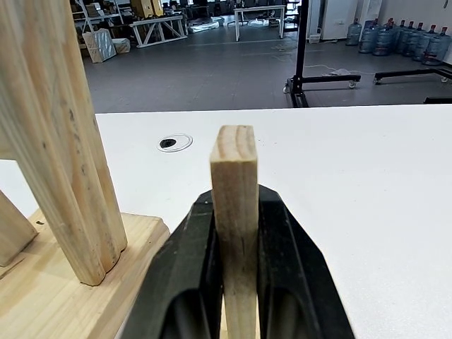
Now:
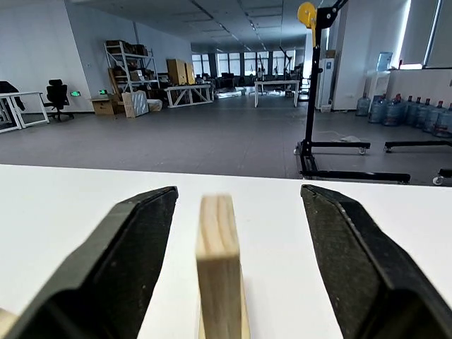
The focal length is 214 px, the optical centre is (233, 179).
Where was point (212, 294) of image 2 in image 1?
moved
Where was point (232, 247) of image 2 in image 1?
moved
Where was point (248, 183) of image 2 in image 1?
[267, 116]
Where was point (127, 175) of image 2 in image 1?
[143, 118]
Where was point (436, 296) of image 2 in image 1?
on the gripper
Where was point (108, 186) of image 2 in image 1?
[129, 129]
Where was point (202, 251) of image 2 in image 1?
moved
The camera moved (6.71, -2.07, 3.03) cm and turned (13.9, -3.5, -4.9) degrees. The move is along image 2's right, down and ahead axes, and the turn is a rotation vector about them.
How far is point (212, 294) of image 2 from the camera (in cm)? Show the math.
Match in image 1: it moved, so can't triangulate
Depth by eye ~ 9.1 cm
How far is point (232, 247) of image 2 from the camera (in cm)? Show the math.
Match in image 1: it moved, so can't triangulate
Depth by eye ~ 8.6 cm
